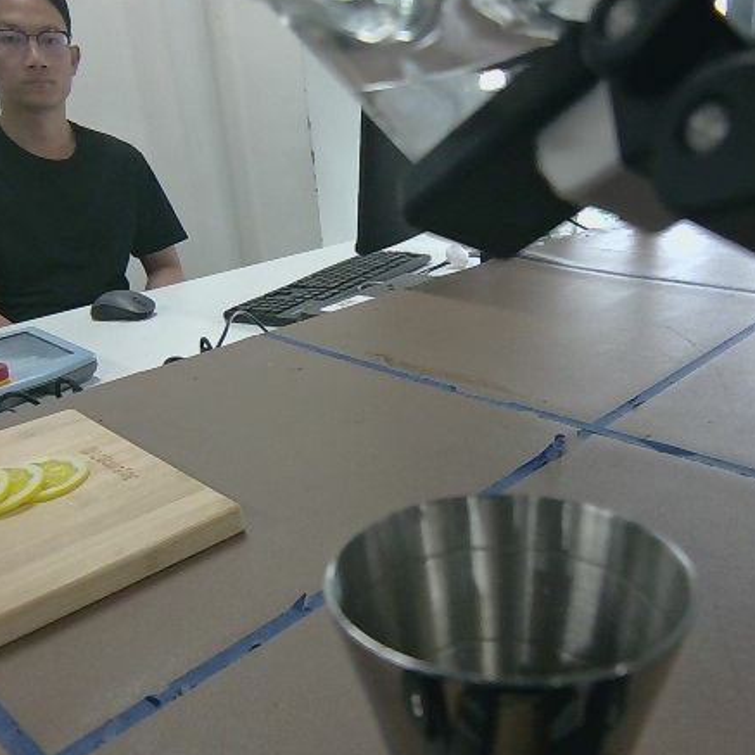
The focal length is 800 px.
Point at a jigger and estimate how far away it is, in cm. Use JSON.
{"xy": [515, 628], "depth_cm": 16.3}
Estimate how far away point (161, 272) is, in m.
1.837
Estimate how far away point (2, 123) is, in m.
1.596
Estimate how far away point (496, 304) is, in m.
0.896
